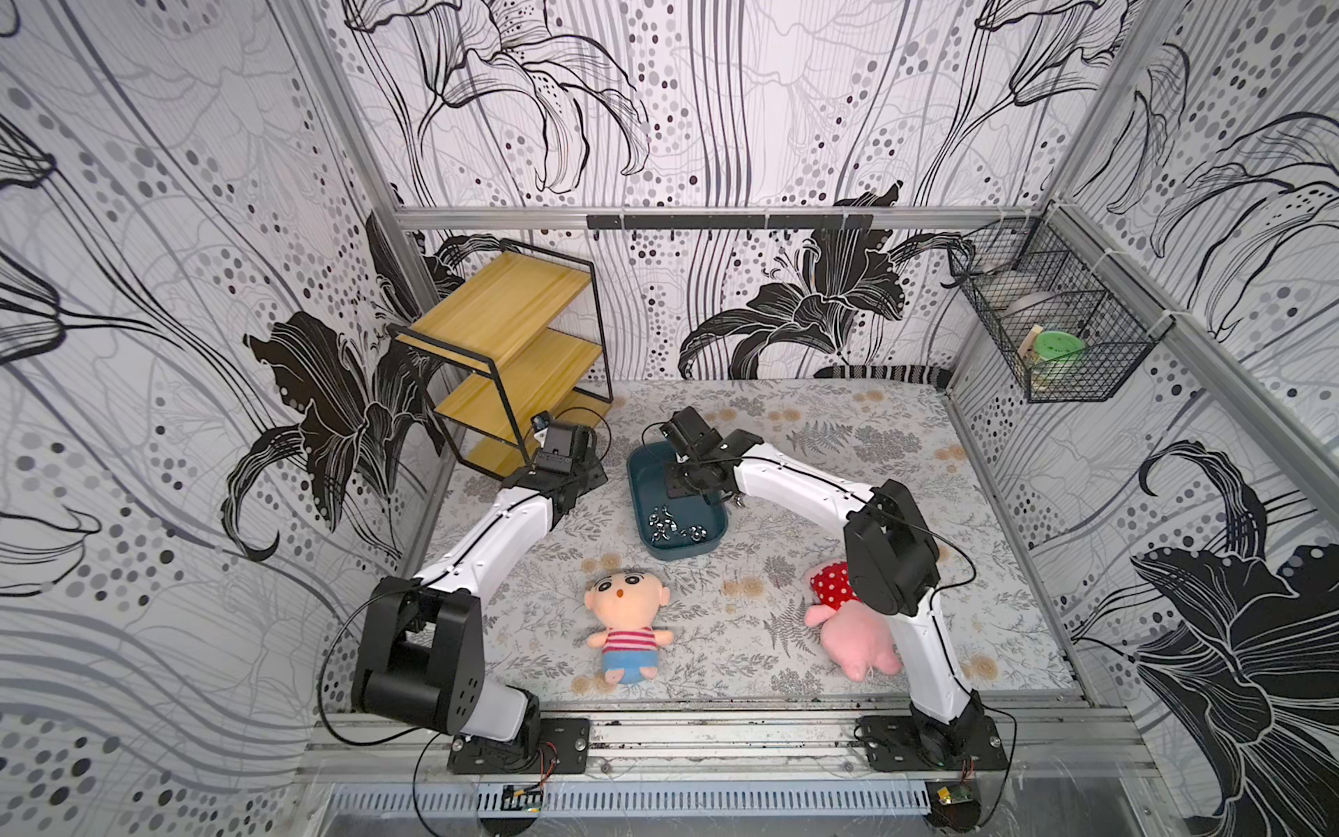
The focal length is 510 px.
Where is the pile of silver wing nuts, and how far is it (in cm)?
(662, 526), 97.9 cm
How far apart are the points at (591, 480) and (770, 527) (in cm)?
37.7
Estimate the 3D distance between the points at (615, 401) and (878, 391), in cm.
62.7
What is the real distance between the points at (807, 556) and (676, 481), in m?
0.301
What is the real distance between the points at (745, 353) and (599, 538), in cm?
55.8
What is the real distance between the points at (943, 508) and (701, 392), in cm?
57.6
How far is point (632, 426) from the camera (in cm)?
115.6
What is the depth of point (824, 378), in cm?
125.3
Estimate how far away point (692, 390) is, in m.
1.231
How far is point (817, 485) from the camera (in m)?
0.603
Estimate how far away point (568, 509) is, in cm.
65.9
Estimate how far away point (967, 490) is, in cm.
104.1
